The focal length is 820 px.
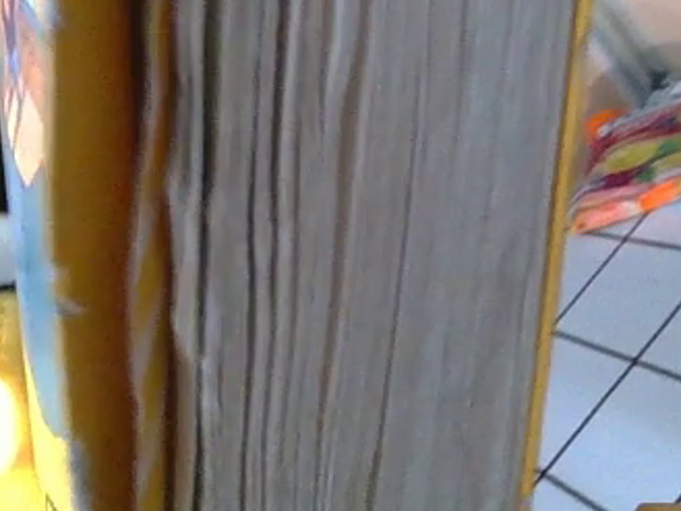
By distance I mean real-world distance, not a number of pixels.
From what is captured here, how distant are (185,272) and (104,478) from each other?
0.060 ft

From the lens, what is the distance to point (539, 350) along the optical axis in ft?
0.222

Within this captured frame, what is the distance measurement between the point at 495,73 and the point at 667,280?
58.3 cm

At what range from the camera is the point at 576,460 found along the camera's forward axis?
535 millimetres

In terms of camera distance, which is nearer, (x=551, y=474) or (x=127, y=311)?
(x=127, y=311)

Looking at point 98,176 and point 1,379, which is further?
point 1,379

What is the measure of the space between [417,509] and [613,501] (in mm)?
466

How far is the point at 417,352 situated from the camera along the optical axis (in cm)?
6.6

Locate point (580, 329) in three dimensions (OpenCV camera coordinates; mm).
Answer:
(184, 57, 627)

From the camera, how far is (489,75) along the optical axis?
61 mm

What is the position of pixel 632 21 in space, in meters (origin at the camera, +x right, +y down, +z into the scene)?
(0.299, -0.240, 0.836)

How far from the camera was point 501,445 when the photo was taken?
6.9cm

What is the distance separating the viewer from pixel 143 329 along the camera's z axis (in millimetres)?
61

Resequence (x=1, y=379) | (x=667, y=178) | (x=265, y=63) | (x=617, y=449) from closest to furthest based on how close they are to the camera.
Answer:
(x=265, y=63) < (x=1, y=379) < (x=617, y=449) < (x=667, y=178)

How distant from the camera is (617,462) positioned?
0.510m

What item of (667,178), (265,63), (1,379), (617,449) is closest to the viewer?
(265,63)

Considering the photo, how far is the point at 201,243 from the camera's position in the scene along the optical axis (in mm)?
61

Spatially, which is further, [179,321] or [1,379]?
[1,379]

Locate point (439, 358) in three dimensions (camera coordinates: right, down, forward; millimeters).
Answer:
(8, 8, 66)

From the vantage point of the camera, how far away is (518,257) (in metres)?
0.065
